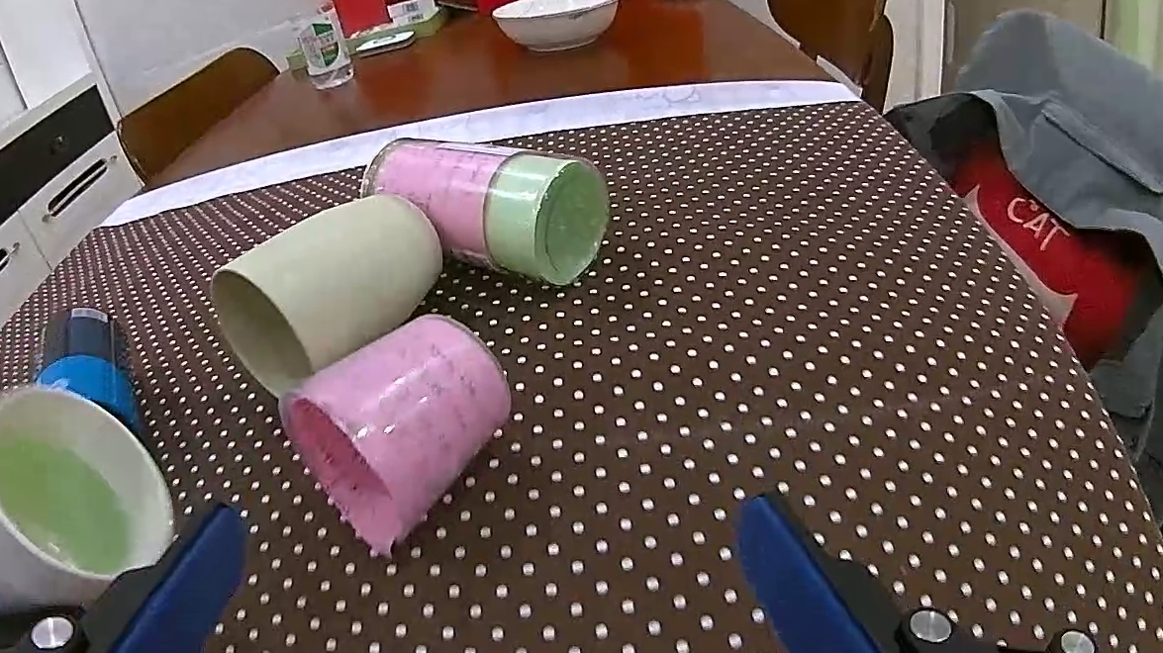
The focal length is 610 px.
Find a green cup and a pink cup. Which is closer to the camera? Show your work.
Green cup: pixel (547, 212), depth: about 28.8 cm
Pink cup: pixel (388, 426), depth: about 19.8 cm
Compare the depths: 19.8 < 28.8
Closer: pink cup
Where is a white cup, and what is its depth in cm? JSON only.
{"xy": [63, 503], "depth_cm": 16.2}
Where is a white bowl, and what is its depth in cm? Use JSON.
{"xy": [558, 20], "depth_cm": 66.4}
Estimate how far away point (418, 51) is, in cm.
86.7
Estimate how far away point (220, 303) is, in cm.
28.3
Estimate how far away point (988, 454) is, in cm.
18.0
